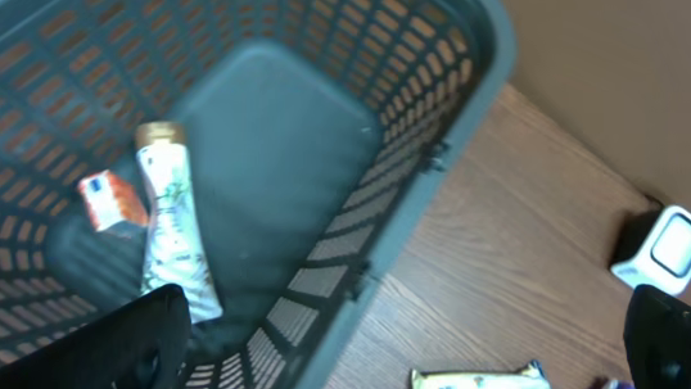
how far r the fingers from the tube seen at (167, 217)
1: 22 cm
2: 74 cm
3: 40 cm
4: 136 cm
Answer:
3
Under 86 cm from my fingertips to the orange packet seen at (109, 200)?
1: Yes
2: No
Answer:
1
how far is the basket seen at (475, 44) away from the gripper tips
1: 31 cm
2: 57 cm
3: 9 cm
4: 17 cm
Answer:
1
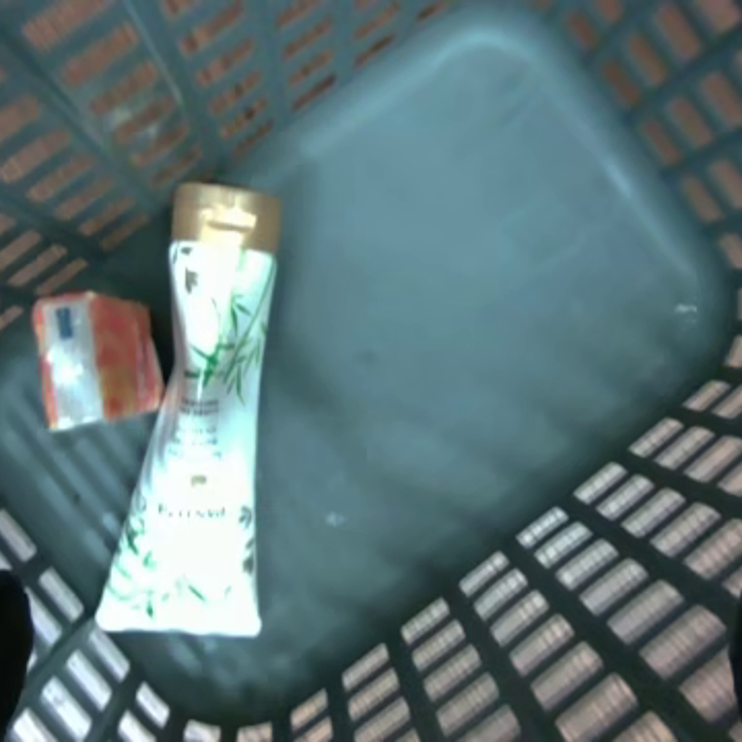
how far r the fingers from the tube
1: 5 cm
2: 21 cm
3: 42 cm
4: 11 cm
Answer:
2
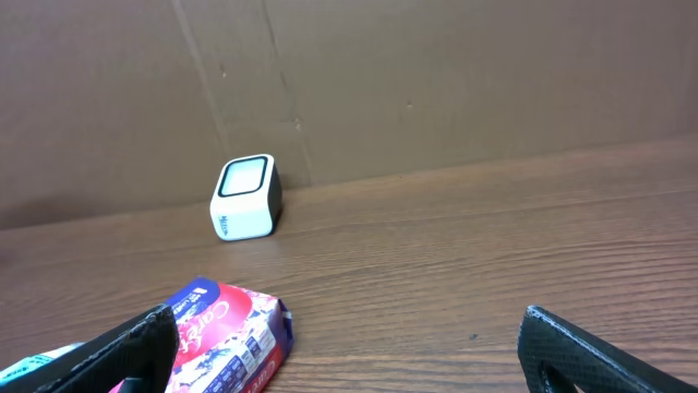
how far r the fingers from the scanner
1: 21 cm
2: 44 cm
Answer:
2
